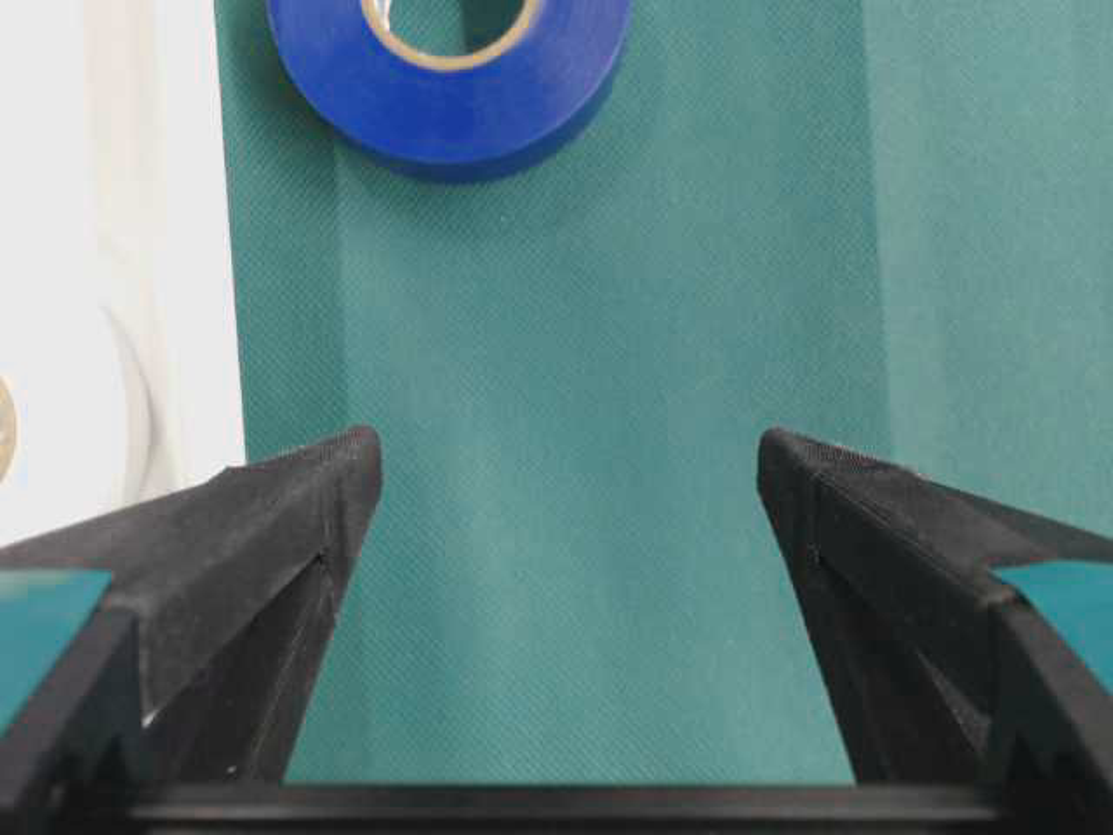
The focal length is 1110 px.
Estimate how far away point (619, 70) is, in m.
0.240
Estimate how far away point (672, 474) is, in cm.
23.6
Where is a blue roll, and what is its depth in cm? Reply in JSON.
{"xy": [480, 113], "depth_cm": 22.1}
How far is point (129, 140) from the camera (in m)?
0.240
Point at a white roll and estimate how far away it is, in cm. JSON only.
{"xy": [75, 416], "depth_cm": 21.8}
